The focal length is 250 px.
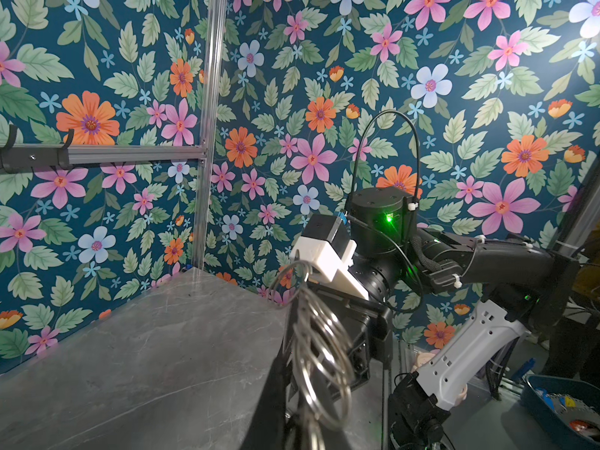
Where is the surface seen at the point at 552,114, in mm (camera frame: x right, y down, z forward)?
(559, -229, 563)

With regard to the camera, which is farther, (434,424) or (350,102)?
(350,102)

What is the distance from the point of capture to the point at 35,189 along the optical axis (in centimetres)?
46.4

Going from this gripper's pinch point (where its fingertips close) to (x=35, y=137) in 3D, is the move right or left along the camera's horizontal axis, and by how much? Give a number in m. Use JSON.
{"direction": "left", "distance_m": 0.471}

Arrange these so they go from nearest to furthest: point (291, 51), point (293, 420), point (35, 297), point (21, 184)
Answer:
point (293, 420)
point (21, 184)
point (35, 297)
point (291, 51)

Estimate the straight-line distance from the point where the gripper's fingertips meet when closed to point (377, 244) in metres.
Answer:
0.208

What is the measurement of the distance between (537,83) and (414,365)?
690 mm

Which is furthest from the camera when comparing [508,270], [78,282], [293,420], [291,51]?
[291,51]

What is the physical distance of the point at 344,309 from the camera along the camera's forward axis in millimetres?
236

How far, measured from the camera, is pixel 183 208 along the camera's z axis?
2.782 ft

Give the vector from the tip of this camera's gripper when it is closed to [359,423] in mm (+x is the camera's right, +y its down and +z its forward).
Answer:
(131, 350, 444)

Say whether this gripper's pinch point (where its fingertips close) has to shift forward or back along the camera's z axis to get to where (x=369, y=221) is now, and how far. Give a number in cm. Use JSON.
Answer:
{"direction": "forward", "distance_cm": 17.9}

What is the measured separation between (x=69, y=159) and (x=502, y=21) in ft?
3.049

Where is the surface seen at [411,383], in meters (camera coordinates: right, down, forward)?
(0.220, 0.293, 0.495)

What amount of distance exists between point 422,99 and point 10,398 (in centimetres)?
103.0

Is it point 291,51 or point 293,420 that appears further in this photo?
point 291,51

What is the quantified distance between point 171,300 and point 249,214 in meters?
0.349

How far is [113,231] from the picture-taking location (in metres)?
0.635

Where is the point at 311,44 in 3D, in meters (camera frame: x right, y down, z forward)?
(0.031, -0.458, 0.685)

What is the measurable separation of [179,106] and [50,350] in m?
0.631

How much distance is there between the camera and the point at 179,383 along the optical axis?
530 mm

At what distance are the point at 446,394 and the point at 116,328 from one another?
740 mm

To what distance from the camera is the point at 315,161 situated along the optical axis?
757 millimetres

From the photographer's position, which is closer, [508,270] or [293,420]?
[293,420]

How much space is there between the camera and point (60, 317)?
0.563 m

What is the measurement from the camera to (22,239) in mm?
464

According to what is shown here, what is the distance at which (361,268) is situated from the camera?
297 mm
